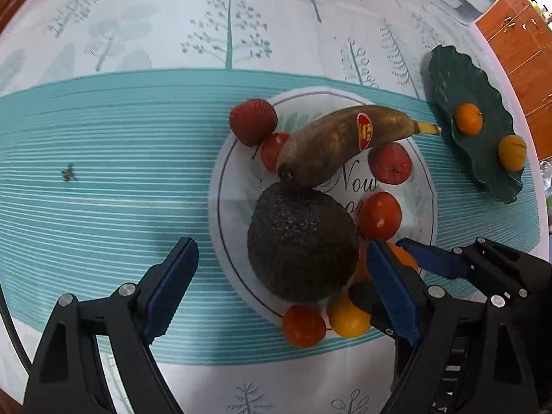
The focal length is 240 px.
> Range to the lychee?
0.149m
> How far does the white plate at (417, 208) lie from the point of view of this shot?
0.192m
> How much jaw opening does the lychee require?
0.031m
> ok so the brown banana and the dark avocado, which one is further away from the camera in this shot
The brown banana
> Report the point-to-point distance between the brown banana at (343, 138) and the lychee at (253, 120).
0.057m
> What's the depth to the dark green leaf plate at (473, 99)?
0.261m
